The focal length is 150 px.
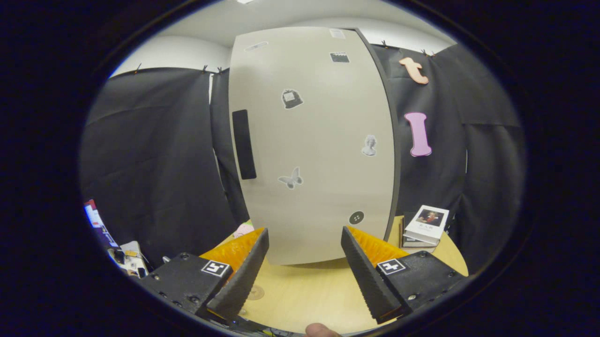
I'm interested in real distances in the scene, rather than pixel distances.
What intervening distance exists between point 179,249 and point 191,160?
2.014ft

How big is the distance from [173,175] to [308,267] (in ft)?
2.630

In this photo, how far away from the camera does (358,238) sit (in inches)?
4.61

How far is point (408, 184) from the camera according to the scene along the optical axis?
0.713 meters

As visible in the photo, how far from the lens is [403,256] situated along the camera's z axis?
77mm

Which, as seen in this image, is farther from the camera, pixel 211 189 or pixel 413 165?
pixel 211 189

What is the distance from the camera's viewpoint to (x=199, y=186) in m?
0.755

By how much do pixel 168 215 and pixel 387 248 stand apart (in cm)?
93.6

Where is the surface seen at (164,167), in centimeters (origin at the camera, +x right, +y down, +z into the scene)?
(-70.1, -9.4, 59.6)

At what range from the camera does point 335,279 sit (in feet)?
1.385

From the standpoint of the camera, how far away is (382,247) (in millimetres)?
94

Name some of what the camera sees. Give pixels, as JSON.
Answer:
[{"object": "door", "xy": [318, 154]}, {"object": "coaster", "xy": [255, 293]}, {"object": "cluttered desk", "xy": [126, 255]}]

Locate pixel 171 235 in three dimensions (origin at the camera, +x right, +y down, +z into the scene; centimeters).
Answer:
(-71.5, 34.7, 61.5)

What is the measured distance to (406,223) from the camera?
0.539 meters

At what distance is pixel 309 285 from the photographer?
414mm

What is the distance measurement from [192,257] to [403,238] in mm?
734

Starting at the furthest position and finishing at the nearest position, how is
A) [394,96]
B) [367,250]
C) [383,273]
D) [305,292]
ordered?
[394,96] > [305,292] > [367,250] > [383,273]

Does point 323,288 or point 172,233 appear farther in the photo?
point 172,233
